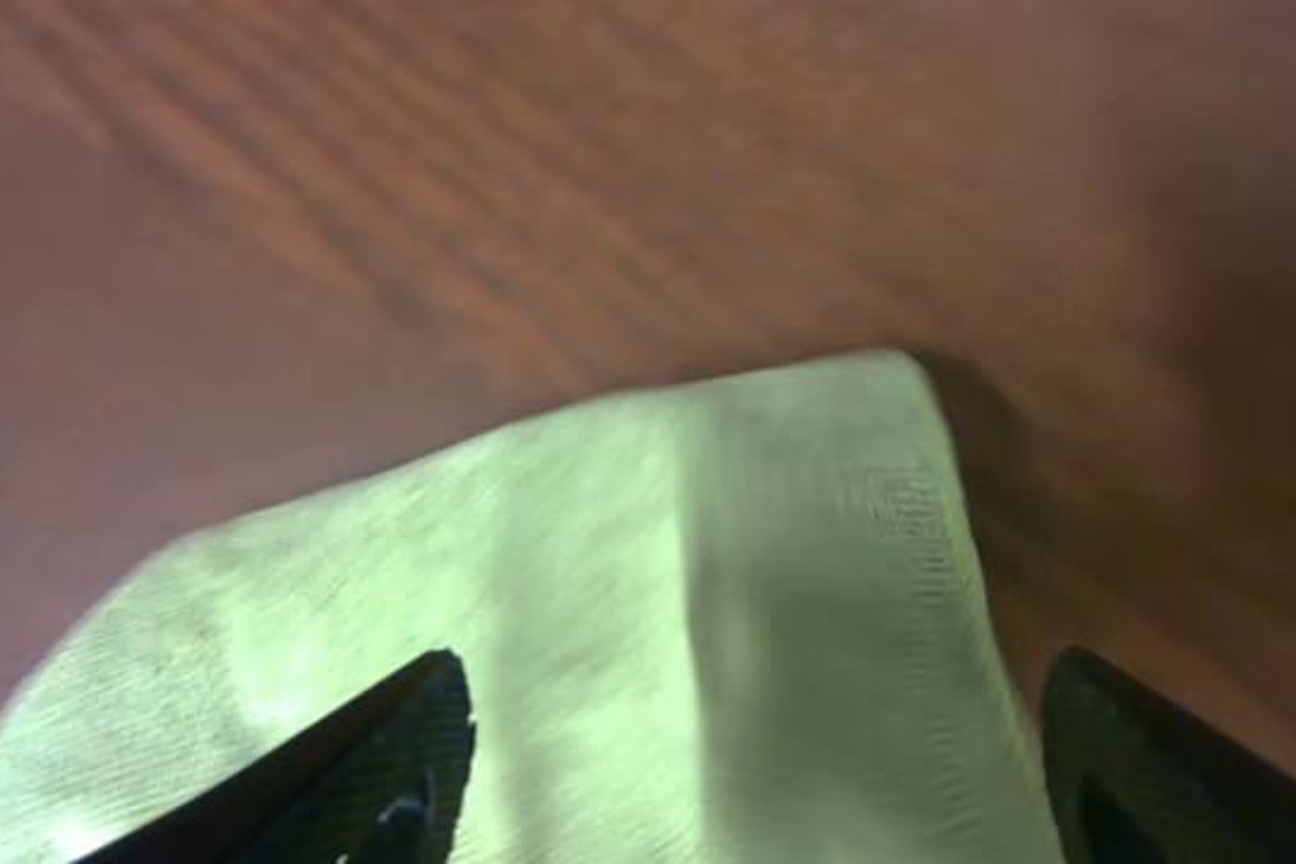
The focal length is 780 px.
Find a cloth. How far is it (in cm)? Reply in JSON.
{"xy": [680, 555], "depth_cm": 17.4}
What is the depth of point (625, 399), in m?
0.19
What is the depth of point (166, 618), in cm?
18.6
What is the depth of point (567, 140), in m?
0.21
